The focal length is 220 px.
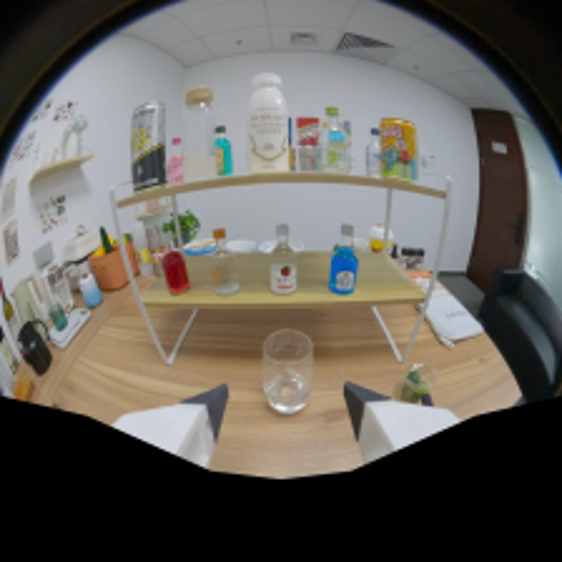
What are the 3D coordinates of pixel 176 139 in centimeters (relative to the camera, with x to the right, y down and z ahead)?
(-19.4, -26.7, 30.6)

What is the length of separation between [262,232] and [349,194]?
3.080 ft

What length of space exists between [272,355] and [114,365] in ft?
1.260

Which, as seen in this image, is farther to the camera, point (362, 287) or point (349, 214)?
point (349, 214)

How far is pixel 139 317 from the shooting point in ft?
1.733

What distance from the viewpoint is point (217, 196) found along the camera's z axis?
194.8 cm

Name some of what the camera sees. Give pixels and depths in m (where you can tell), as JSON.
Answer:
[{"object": "shelf", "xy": [282, 294], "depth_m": 0.320}, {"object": "bench", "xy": [164, 365], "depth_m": 0.386}, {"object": "ceiling panels", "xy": [297, 38]}]

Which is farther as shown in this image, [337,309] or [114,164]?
[114,164]

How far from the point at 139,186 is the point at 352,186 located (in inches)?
79.48

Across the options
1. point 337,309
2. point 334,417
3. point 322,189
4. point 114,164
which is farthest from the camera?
point 322,189

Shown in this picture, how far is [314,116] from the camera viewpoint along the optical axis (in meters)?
1.550

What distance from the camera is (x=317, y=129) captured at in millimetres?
1609

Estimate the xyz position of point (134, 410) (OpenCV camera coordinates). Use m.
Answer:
(-0.266, 0.232, 0.276)

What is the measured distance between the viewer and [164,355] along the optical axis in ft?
1.220

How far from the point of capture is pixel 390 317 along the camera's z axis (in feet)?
1.664

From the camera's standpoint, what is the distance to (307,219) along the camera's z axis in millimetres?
2052

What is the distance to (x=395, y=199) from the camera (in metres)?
1.905

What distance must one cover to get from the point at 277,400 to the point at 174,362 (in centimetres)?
24.9
